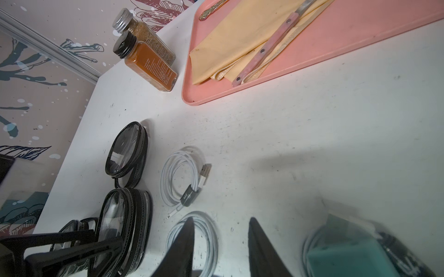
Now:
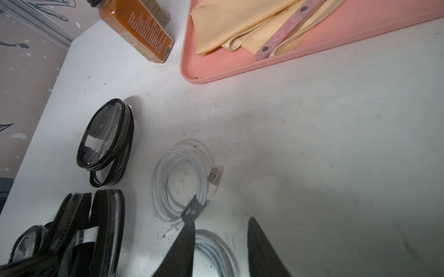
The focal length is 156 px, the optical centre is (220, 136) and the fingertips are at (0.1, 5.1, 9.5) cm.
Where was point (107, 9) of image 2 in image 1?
[130, 58]
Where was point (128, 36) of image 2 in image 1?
[144, 74]
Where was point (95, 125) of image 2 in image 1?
[118, 143]
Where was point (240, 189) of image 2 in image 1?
[222, 178]
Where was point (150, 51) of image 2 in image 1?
[160, 84]
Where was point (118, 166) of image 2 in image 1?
[137, 172]
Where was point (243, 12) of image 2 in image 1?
[224, 53]
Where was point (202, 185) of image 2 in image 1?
[195, 177]
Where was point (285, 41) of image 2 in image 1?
[251, 72]
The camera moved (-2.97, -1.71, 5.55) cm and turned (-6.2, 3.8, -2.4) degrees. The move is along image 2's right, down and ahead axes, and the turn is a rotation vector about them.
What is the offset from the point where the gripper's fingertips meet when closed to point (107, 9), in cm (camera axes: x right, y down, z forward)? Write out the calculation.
In image 1: (130, 58)
Lens distortion: small
Without the rotation = (130, 58) rotated by (6.2, -3.8, 2.4) degrees = (113, 27)
Parallax in y = 27 − 9 = 18 px
Pixels from centre = 27 − 136 = -109 px
Depth = (focal length × move down − pixels from centre × move ahead) ÷ parallax = (156 × (-1.71) − (-109) × 5.55) ÷ 18 = (-266.76 − (-604.95)) ÷ 18 = 338.19 ÷ 18 = 18.8 cm
Right of the camera ≈ -13.7 cm
Down from the camera ≈ -14.5 cm
From the fingertips = (right, down, depth) − fingertips = (-13.7, -14.5, 18.8) − (0.1, 5.1, 9.5) = (-13.8, -19.6, 9.3) cm
Is that point where the fingertips would close? no
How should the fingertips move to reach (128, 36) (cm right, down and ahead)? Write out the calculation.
In image 1: (144, 74)
Lens distortion: small, but non-square pixels can throw off triangulation
Depth ≈ 20.9 cm
Right of the camera ≈ -12.4 cm
Down from the camera ≈ -12.6 cm
From the fingertips = (right, down, depth) − fingertips = (-12.4, -12.6, 20.9) − (0.1, 5.1, 9.5) = (-12.5, -17.7, 11.4) cm
Is that point where the fingertips would close? no
